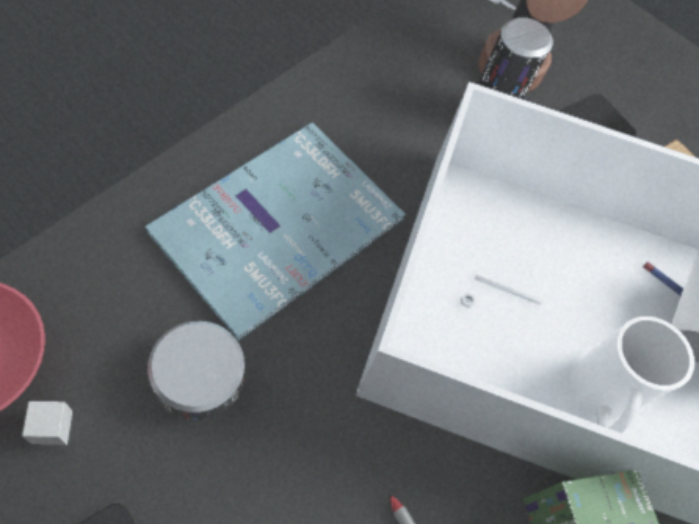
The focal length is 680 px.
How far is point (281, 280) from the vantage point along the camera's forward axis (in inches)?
26.22

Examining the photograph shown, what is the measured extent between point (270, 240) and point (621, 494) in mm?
386

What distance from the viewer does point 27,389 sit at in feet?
1.937

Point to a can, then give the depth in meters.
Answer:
(516, 57), 0.692 meters

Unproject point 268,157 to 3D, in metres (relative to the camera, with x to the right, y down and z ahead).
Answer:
(-0.088, -0.113, 0.733)

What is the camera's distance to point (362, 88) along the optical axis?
81.2cm

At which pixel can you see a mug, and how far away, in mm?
(618, 385), 599 mm

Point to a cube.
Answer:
(47, 422)

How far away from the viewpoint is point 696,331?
642 mm

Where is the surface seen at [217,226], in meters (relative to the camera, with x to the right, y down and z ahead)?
(-0.136, -0.036, 0.684)

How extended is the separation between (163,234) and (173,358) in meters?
0.144

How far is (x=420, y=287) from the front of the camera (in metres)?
0.693

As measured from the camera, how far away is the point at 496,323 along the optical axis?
27.00 inches

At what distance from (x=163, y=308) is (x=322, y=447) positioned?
7.97 inches

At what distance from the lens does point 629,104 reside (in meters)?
0.858

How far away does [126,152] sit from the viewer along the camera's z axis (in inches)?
72.25
